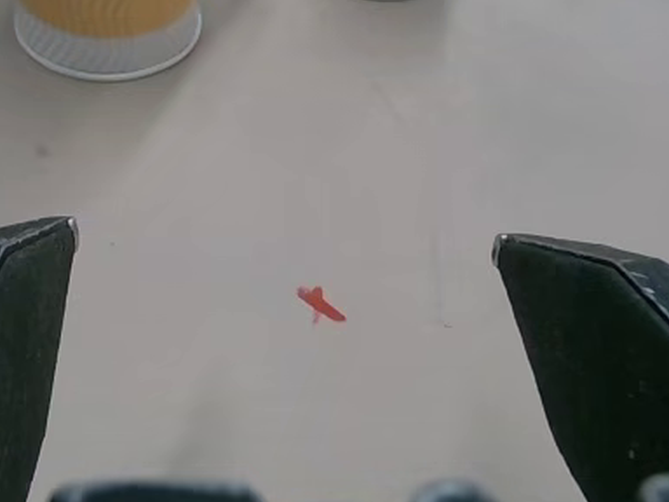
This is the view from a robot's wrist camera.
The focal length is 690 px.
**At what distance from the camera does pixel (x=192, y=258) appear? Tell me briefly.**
The depth is 21.5 cm.

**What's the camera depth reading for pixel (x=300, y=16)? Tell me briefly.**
Its depth is about 29.5 cm.

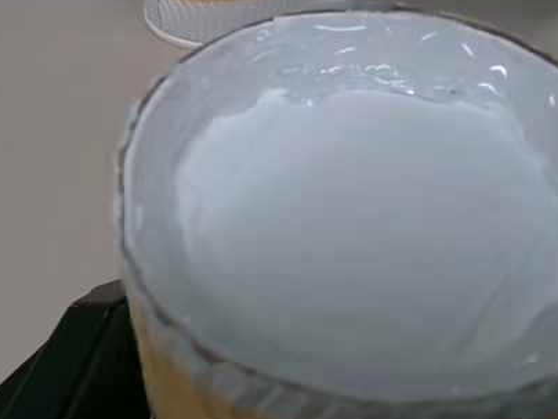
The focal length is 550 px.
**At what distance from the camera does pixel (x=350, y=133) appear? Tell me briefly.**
The depth is 7.0 cm.

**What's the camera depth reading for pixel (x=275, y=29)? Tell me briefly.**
Its depth is about 7.6 cm.

